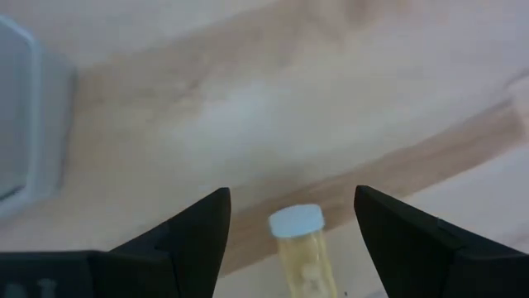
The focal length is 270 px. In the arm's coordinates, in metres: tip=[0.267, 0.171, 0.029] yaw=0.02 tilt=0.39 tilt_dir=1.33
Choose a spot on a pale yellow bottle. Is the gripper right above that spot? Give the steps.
Pale yellow bottle: at (299, 240)
Spot straight below the gripper: (277, 187)
Error right in the image ≈ 0.009 m
Error up in the image ≈ -0.024 m
Image right, in the arm's axes = (cos(yaw), sin(yaw)) = (cos(0.02), sin(0.02)) = (1.000, 0.020)
Image up, in the arm's axes = (-sin(yaw), cos(yaw)) = (-0.020, 1.000)
Move = error right × image right + error up × image up = 0.009 × (1.000, 0.020) + (-0.024) × (-0.020, 1.000) = (0.009, -0.024) m
New position = tip + move = (0.267, 0.171) + (0.009, -0.024) = (0.276, 0.147) m
Distance to move = √(0.009² + (-0.024)²) = 0.026 m
Lined up (within 0.02 m)? 0.026 ≥ 0.02, so no
